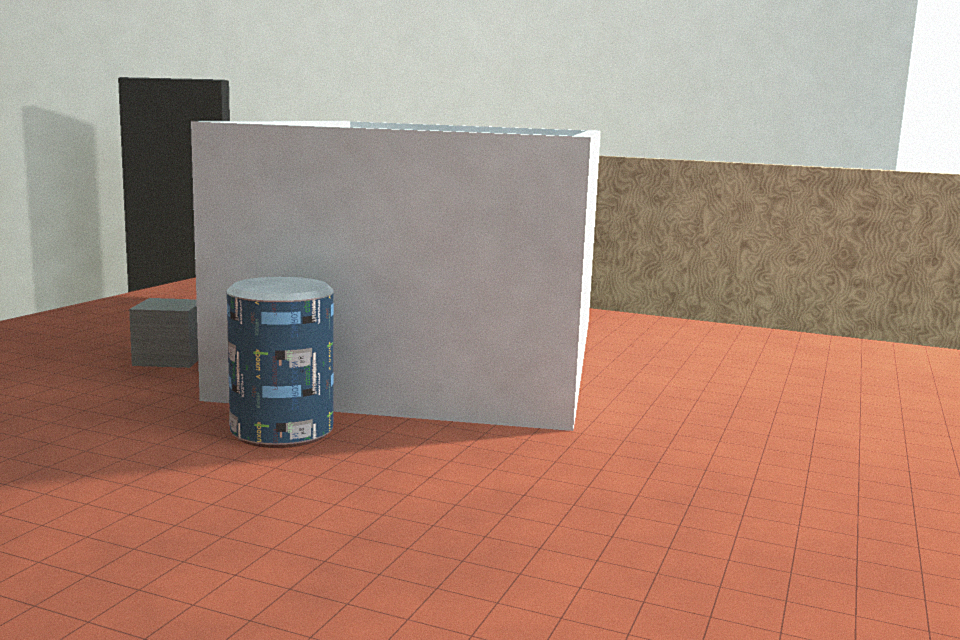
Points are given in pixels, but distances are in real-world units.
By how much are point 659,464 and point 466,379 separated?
16.0 cm

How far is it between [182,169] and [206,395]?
97.32 inches

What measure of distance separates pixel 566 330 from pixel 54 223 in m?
3.51

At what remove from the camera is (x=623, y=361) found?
91.6 centimetres

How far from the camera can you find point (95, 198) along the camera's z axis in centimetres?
374.7

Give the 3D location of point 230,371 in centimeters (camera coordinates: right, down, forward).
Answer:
(-17.5, 3.6, 65.1)

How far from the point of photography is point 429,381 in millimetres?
715

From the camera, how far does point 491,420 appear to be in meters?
0.71

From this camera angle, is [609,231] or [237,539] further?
[609,231]

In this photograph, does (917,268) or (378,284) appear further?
(917,268)

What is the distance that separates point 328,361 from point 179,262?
262.0 cm

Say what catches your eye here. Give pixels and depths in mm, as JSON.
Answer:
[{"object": "cube", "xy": [164, 333], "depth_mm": 832}]

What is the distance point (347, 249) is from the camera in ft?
2.30

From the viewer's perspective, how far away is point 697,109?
4.89m

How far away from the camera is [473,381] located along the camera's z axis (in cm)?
71.0

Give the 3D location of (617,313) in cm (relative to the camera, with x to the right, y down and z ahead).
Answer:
(16.9, -0.8, 114.3)

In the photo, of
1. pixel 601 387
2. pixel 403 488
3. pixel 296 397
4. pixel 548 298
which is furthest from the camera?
pixel 601 387

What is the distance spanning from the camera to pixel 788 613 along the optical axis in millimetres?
453
